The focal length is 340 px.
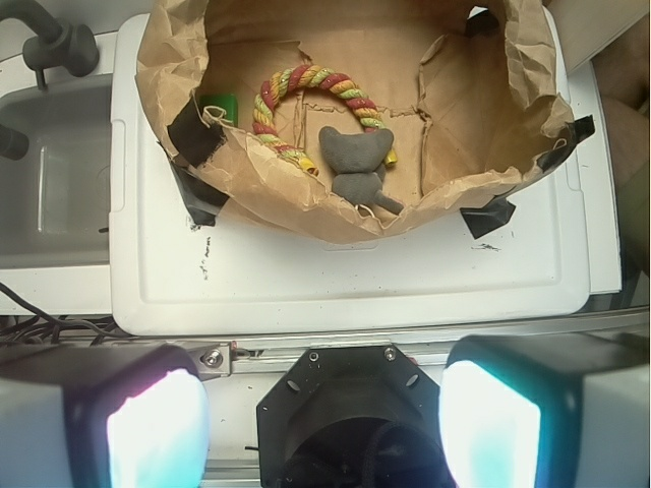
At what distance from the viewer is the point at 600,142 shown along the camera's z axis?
285mm

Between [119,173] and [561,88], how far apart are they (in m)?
0.404

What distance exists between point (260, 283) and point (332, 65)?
7.81 inches

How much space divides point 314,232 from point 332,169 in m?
0.106

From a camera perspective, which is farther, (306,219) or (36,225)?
(36,225)

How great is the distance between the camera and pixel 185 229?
283 mm

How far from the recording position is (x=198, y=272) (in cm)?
28.1

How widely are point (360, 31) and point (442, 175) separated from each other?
14.8 cm

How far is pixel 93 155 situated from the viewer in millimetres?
292

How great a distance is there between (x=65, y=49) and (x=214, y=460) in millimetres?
377

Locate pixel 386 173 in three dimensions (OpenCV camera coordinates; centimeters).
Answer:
(6.5, -6.4, 28.4)

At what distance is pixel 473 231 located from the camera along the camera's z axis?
0.903 feet

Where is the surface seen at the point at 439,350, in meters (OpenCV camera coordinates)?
(0.108, 0.084, 0.274)

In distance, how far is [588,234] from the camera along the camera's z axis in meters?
0.278

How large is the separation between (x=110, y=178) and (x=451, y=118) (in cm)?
30.1

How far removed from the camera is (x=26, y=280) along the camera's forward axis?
0.286 meters

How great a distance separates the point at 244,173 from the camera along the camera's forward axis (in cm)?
16.7

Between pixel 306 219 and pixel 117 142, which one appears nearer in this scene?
pixel 306 219

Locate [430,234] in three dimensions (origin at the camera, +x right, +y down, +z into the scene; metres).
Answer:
(0.102, -0.012, 0.279)

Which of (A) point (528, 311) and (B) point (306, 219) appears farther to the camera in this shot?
(A) point (528, 311)

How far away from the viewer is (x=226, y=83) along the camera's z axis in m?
0.283
